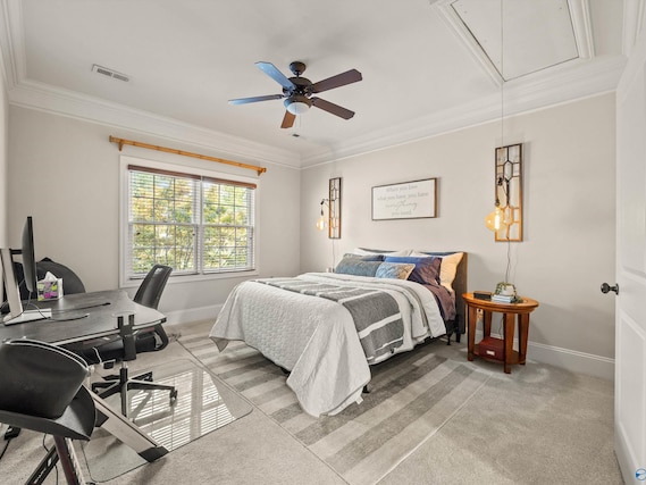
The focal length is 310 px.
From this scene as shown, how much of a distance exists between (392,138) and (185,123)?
9.26 ft

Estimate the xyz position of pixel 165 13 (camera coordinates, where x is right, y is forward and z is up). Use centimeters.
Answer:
(-110, 212, 159)

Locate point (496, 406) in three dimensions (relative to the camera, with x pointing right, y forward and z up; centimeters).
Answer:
(125, 225, -118)

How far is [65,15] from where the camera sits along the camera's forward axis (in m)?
2.13

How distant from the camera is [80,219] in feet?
11.2

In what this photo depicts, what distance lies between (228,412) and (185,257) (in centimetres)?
270

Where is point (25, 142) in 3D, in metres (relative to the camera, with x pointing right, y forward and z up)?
(-3.03, 3.08, 1.02)

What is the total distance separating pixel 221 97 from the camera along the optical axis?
335 centimetres

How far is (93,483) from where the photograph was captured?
150 centimetres

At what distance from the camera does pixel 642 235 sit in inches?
51.7

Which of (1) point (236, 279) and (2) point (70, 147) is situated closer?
(2) point (70, 147)

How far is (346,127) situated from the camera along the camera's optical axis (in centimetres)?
428

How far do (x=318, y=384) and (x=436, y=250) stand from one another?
8.05 feet

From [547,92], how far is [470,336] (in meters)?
2.49

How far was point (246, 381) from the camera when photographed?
2575 millimetres

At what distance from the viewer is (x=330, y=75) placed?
2930mm

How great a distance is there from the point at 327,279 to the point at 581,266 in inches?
95.9

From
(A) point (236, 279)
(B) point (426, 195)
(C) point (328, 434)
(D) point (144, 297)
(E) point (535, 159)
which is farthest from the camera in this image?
(A) point (236, 279)

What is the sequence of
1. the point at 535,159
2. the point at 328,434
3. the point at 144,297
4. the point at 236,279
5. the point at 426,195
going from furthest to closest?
the point at 236,279 > the point at 426,195 > the point at 535,159 > the point at 144,297 > the point at 328,434

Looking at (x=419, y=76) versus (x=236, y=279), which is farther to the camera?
(x=236, y=279)

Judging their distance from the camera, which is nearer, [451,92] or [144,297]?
[144,297]

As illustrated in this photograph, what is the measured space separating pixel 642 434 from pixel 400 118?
358cm

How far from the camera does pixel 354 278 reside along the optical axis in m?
3.47
